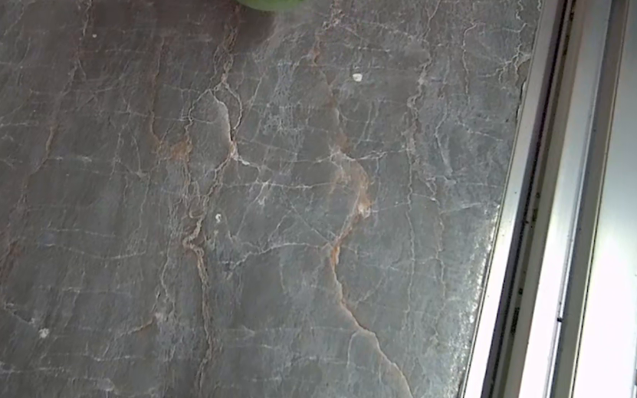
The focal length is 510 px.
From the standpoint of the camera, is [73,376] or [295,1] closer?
[73,376]

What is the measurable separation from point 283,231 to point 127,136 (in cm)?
9.2

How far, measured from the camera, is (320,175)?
0.262 m

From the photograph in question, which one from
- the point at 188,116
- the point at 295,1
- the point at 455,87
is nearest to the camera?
the point at 295,1

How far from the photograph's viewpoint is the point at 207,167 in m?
0.255

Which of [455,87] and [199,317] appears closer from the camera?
[199,317]

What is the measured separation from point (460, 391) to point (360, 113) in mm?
124

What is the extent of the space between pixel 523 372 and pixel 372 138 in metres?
0.111

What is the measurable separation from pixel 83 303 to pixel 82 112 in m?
0.096

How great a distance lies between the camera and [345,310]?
0.797 ft

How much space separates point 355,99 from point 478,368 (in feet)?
0.413

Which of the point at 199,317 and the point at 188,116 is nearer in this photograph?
the point at 199,317

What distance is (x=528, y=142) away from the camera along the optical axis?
0.930 feet

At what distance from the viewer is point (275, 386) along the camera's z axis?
229 mm

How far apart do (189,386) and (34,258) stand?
0.094 meters

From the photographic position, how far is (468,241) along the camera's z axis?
262 millimetres

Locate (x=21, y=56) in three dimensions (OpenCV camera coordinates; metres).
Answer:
(-0.169, -0.077, 0.260)

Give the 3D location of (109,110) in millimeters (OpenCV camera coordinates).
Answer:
(-112, -44, 257)

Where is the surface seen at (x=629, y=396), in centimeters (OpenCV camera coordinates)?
(11.6, 7.1, 25.1)

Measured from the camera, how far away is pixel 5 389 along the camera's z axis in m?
0.209

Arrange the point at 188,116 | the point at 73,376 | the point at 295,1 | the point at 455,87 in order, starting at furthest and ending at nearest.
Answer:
the point at 455,87 → the point at 188,116 → the point at 295,1 → the point at 73,376

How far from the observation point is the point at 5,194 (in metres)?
0.235

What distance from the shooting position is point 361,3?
29.7 cm
